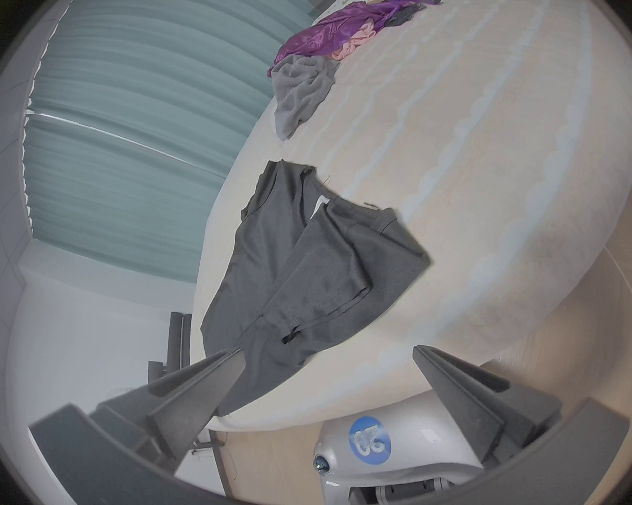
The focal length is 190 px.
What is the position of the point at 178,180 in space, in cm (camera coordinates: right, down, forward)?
(-125.2, -65.7, 141.3)

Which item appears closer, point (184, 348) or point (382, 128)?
point (382, 128)

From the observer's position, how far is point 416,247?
12.5cm

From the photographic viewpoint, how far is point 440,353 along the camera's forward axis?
0.07 m

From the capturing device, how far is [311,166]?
10.57 inches

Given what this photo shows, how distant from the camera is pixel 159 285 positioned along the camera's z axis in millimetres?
2062

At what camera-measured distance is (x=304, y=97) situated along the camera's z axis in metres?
0.32

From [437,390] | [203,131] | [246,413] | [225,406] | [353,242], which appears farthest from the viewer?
[203,131]

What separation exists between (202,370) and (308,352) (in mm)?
130

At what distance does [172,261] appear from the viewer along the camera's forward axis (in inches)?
80.35

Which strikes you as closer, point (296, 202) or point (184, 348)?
point (296, 202)

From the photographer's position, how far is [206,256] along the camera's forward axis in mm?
927

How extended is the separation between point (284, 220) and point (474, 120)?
26.2 centimetres

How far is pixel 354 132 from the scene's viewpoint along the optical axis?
8.69 inches

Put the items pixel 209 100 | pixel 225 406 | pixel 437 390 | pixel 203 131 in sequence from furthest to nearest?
1. pixel 203 131
2. pixel 209 100
3. pixel 225 406
4. pixel 437 390

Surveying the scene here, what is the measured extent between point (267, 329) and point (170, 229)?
7.085 ft

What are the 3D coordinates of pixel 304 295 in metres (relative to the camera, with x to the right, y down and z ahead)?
(-0.012, 0.047, 0.203)

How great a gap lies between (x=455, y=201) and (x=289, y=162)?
1.050ft

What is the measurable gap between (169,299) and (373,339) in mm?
2832

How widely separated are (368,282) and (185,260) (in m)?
2.61

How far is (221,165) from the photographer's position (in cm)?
145.6

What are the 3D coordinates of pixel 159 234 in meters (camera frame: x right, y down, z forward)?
(-1.749, -0.206, 1.725)
